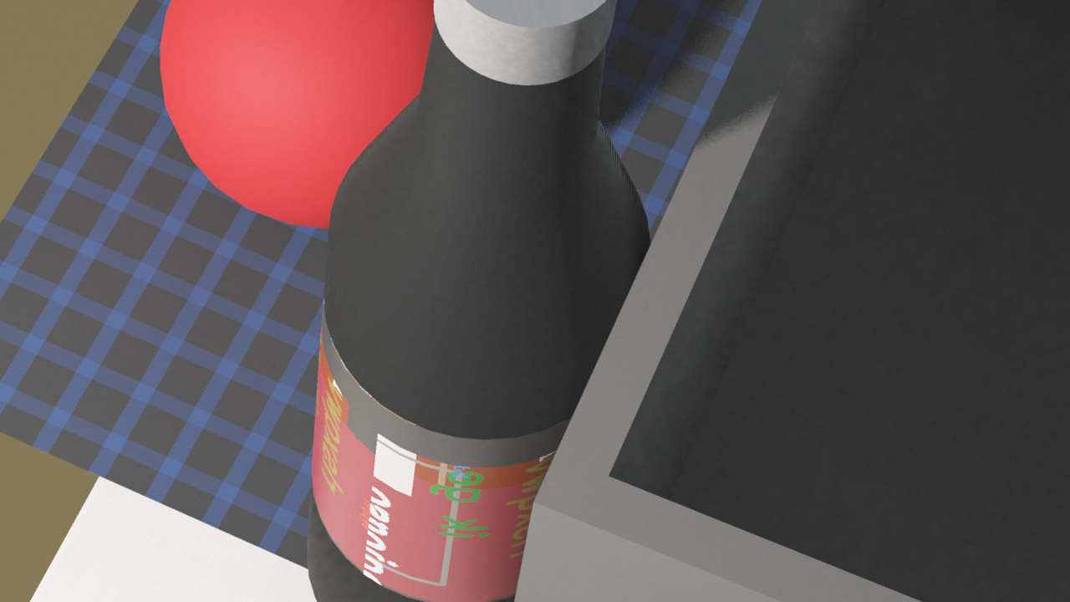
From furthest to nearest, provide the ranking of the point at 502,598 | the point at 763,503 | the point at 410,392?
1. the point at 763,503
2. the point at 502,598
3. the point at 410,392

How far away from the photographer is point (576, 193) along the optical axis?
24.38 inches

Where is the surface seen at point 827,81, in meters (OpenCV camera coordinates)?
(0.063, -0.047, 0.761)

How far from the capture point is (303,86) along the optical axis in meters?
0.76

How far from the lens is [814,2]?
2.131 feet

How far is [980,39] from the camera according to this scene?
852 mm

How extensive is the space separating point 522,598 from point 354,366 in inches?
2.43

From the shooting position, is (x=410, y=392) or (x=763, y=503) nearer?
(x=410, y=392)

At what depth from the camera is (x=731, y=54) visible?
846 mm

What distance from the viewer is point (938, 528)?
0.79m

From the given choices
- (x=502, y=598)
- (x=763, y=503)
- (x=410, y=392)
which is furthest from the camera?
(x=763, y=503)

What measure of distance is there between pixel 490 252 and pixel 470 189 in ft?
0.05

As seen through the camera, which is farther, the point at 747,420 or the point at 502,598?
the point at 747,420

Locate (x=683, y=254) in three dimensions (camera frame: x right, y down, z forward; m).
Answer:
(0.026, -0.008, 0.621)

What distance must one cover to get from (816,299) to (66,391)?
0.564 ft

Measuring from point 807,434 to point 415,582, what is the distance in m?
0.12

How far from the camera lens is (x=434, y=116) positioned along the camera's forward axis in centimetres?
60.5

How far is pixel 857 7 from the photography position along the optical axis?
76.2 cm

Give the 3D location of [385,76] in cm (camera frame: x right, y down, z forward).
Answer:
(-3.2, -4.8, 76.1)

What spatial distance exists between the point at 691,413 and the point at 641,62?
0.417 ft

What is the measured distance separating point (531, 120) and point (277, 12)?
179 millimetres

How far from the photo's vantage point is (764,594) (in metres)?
0.59
